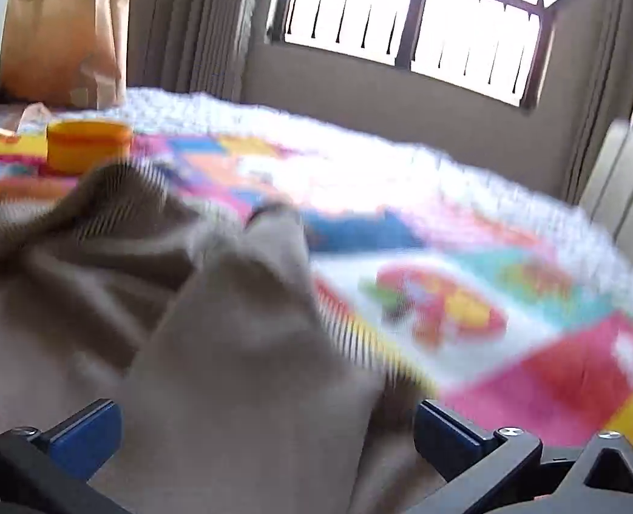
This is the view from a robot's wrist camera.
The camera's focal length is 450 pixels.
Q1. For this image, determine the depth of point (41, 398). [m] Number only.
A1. 0.178

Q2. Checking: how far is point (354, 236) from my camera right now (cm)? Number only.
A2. 48.4

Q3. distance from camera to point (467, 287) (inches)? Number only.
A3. 17.8

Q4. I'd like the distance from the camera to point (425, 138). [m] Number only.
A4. 2.088

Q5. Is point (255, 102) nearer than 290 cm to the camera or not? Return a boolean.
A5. True

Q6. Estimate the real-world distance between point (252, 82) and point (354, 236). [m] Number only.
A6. 1.953

